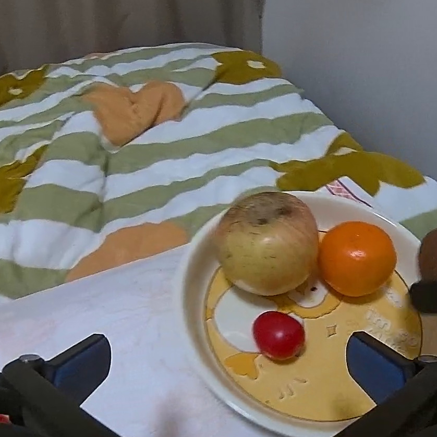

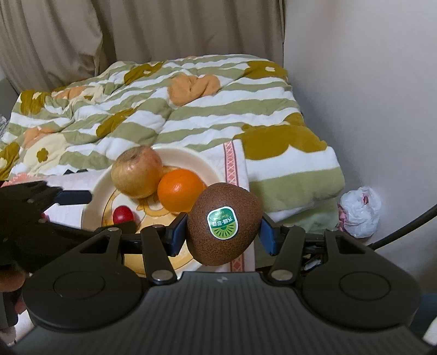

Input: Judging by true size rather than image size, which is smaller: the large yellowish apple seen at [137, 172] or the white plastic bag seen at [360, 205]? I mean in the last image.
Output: The large yellowish apple
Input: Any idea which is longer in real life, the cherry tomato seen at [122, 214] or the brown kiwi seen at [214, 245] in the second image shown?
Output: The brown kiwi
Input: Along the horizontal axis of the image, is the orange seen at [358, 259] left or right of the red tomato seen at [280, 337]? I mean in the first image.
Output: Right
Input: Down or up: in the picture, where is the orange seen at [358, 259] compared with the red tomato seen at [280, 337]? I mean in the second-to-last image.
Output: Up
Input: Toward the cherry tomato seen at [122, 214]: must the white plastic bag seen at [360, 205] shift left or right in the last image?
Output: Left
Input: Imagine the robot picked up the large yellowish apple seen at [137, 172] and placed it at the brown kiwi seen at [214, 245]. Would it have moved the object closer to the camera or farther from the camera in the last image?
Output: Closer
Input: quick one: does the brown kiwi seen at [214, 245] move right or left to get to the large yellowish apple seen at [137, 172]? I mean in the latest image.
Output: Left
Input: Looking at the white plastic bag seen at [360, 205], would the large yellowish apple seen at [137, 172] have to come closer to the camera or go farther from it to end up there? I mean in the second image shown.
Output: Farther
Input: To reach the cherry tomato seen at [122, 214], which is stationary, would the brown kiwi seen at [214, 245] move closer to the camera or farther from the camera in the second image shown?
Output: Farther
